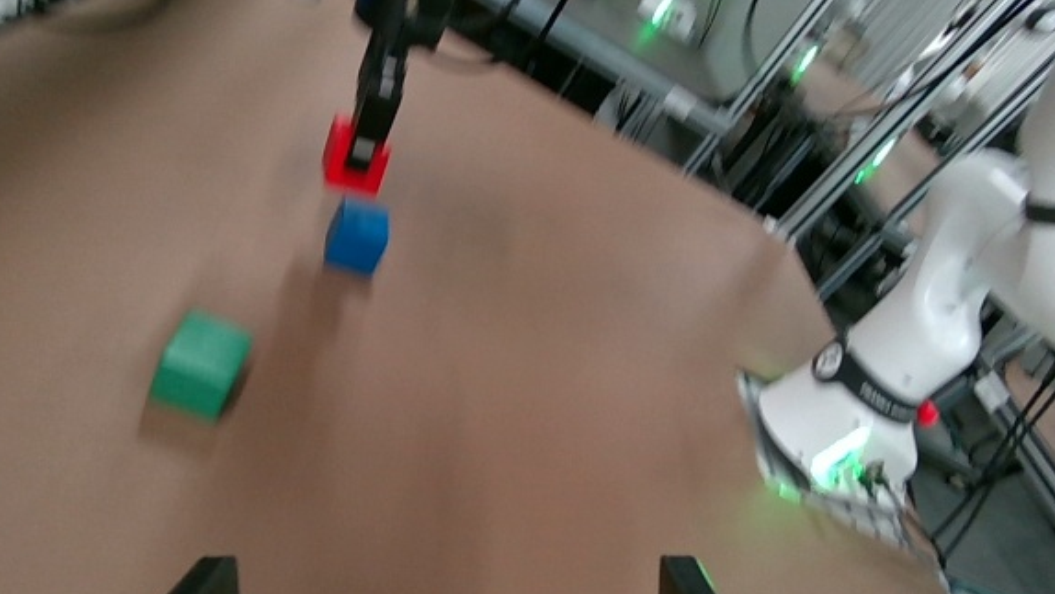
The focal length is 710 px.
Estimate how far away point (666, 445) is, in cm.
77.9
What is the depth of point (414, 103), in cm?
106.9
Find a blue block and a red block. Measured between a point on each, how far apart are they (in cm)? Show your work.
Blue block: pixel (357, 236), depth ≈ 69.2 cm
Red block: pixel (337, 173), depth ≈ 63.8 cm
Gap in the image plane ≈ 5.2 cm
Depth gap = 69.2 − 63.8 = 5.4 cm
Distance = √(gap in the image plane² + depth gap²) = √(5.2² + 5.4²) = 7.5 cm
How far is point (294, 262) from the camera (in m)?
0.687
